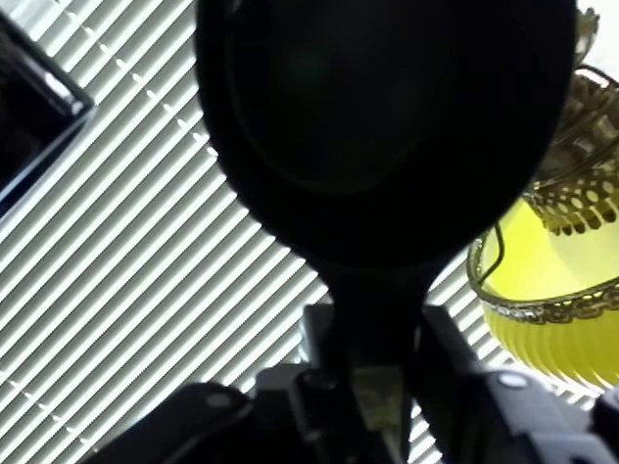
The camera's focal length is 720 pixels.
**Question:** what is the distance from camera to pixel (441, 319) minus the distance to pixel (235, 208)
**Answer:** -52.3 cm

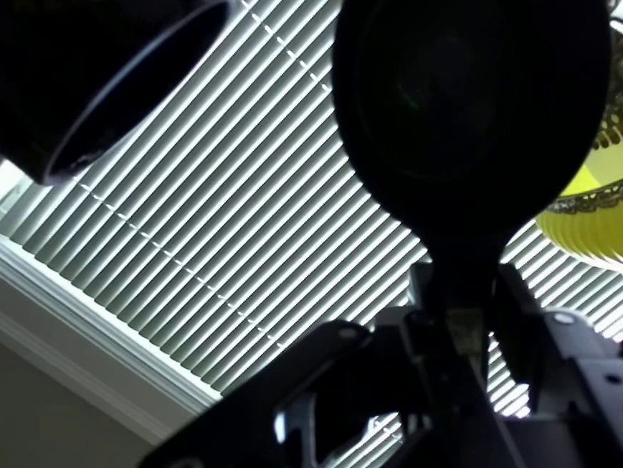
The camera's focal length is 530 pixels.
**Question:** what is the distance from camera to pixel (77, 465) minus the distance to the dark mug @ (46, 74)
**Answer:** 70.5 cm

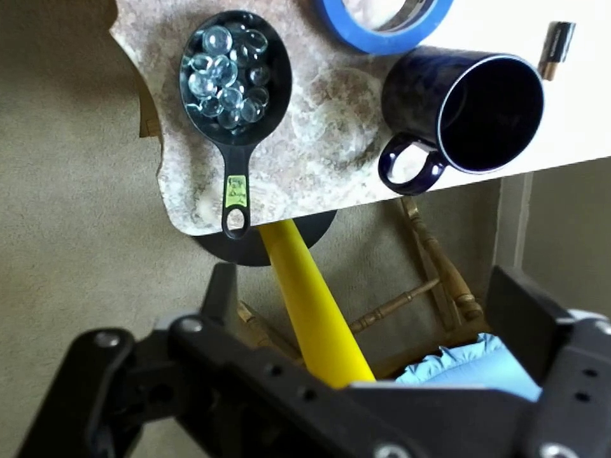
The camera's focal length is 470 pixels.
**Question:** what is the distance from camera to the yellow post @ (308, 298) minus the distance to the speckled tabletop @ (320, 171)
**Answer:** 18.6 cm

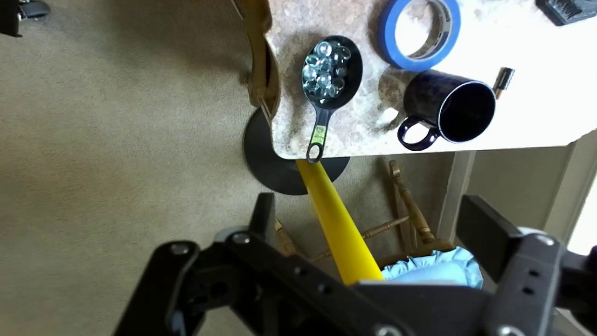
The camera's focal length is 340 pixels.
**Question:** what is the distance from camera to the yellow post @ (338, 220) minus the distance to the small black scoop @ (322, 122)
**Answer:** 21.6 cm

